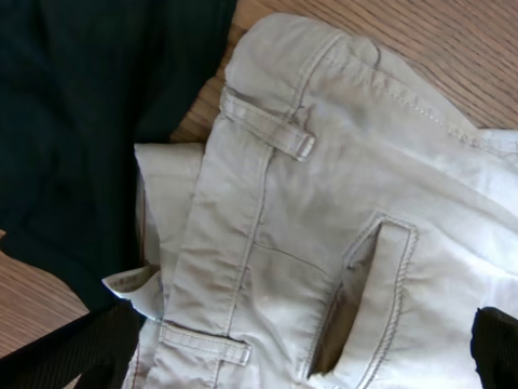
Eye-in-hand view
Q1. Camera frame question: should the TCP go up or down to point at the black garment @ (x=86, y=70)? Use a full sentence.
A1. For pointing at the black garment @ (x=86, y=70), the required shift in the wrist image is up.

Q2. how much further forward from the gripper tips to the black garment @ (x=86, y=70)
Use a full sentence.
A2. Only counting the approach direction, the black garment @ (x=86, y=70) is forward of the fingertip plane by 10.1 centimetres.

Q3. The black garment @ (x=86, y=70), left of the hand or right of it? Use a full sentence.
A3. The lateral correction needed for the black garment @ (x=86, y=70) is to the left.

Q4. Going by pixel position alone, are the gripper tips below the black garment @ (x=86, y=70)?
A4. Yes.

